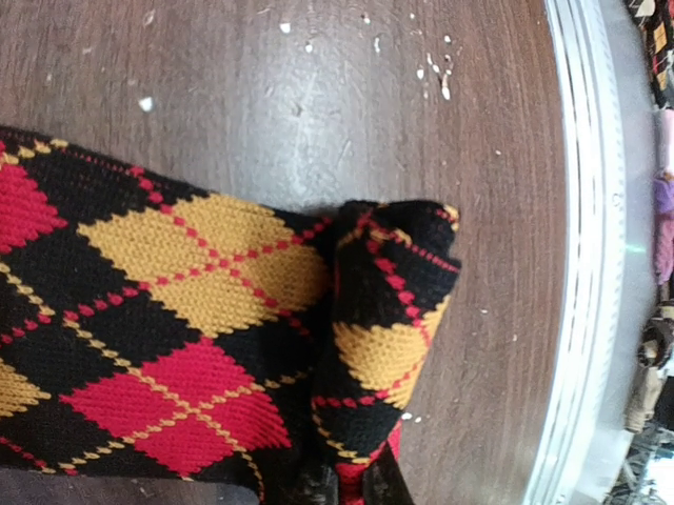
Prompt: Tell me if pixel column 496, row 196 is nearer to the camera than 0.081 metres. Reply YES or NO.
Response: NO.

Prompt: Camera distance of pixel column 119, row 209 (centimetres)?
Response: Approximately 6.0 centimetres.

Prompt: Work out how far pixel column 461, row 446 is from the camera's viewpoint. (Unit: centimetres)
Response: Roughly 14.0 centimetres from the viewpoint.

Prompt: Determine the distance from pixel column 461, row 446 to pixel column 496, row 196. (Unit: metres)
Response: roughly 0.110 metres

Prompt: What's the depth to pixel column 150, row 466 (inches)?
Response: The depth is 2.6 inches.

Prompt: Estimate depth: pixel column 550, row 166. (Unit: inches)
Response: It's roughly 6.2 inches from the lens.

